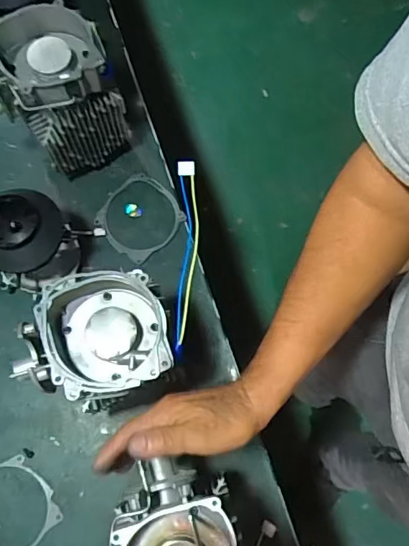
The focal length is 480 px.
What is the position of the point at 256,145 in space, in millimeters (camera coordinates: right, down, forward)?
(171, -416, 1591)

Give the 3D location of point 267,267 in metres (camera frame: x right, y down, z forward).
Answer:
(0.191, -0.016, 1.461)

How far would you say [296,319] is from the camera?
1.373 ft

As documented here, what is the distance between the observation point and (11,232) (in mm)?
592

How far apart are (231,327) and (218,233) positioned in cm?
29.9

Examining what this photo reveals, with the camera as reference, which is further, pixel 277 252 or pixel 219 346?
pixel 277 252

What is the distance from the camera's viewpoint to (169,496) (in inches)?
17.77

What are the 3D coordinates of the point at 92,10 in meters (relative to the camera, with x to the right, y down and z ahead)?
(-0.212, -0.496, 0.936)

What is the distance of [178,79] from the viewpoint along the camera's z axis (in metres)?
1.747

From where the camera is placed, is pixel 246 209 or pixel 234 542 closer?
pixel 234 542

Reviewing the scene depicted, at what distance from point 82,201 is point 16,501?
1.386ft

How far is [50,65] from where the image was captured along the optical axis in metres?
0.582

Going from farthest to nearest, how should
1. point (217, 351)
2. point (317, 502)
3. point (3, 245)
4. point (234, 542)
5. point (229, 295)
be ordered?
point (229, 295) → point (317, 502) → point (217, 351) → point (3, 245) → point (234, 542)

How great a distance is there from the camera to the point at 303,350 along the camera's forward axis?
1.390ft

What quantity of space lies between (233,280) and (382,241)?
1048 millimetres

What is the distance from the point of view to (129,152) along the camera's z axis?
2.502ft

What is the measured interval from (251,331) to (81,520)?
0.858 metres

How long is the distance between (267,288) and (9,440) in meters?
0.944

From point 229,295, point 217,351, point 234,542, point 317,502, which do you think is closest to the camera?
point 234,542

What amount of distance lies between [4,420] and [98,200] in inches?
13.37

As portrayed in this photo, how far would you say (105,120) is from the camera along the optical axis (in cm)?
65.4

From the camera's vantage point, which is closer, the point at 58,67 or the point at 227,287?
the point at 58,67

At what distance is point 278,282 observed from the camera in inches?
57.28
